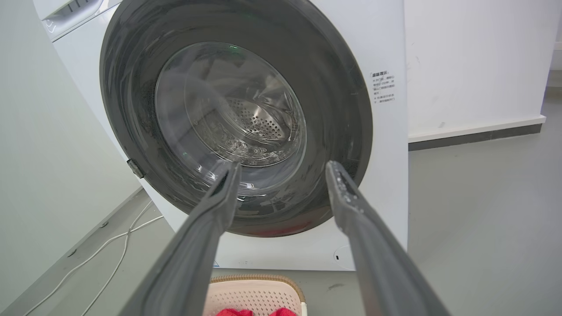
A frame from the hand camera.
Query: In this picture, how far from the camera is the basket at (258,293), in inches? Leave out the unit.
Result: 20.9
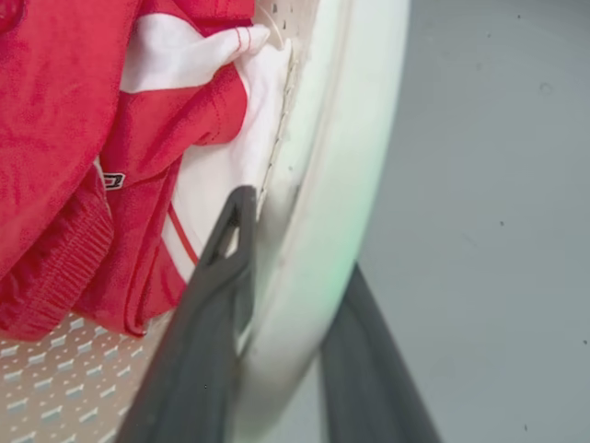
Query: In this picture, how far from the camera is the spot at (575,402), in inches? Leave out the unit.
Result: 11.8
